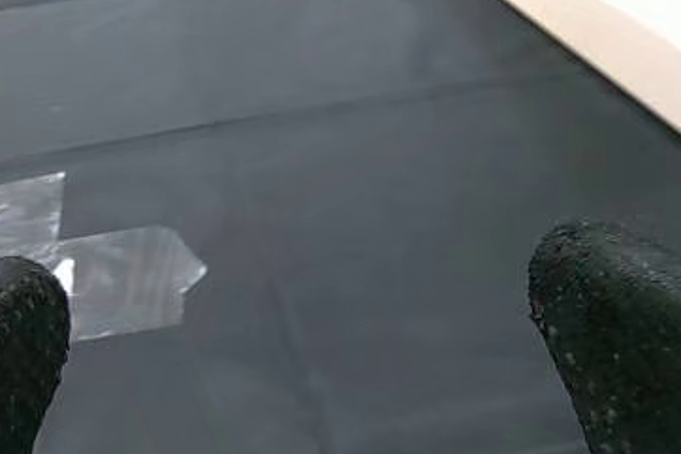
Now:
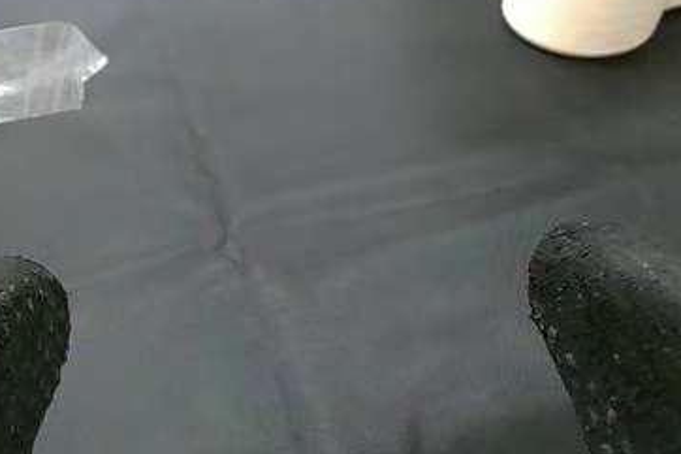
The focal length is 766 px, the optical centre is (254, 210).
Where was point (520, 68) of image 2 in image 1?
hidden
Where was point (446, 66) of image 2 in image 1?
hidden
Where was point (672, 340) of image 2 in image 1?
on the gripper
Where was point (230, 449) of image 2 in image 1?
out of view
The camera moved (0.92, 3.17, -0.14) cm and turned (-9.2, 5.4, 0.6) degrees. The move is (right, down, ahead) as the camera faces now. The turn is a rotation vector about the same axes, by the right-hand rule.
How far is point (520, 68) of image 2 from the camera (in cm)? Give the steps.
In image 1: hidden, so can't triangulate
Depth by eye ≈ 26.5 cm
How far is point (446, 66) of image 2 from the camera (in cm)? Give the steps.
In image 1: hidden, so can't triangulate
Depth by eye ≈ 26.8 cm
